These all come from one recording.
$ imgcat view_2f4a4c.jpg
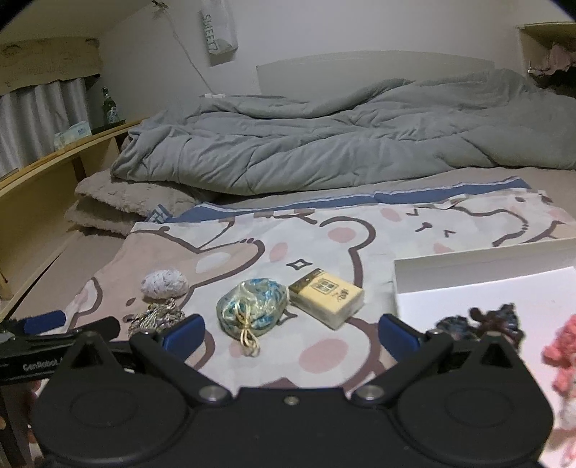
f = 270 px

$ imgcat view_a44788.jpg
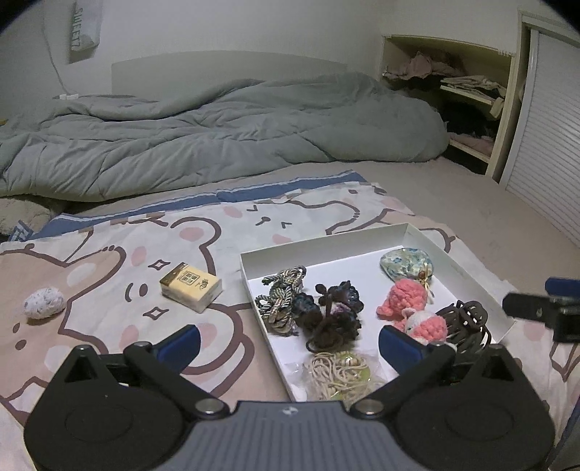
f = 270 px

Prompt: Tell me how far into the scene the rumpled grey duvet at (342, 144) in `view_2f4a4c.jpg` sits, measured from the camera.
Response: 64.9 cm

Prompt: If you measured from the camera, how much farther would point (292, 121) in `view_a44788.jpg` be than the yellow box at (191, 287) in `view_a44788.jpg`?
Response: 44.1 cm

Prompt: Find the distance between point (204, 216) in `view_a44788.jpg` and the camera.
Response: 50.6 cm

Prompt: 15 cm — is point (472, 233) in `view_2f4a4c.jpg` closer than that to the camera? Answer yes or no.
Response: no

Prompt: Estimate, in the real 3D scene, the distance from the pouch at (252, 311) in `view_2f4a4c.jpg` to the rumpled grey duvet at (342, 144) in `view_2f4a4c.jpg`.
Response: 52.6 cm

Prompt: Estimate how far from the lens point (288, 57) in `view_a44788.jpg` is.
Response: 100.2 cm

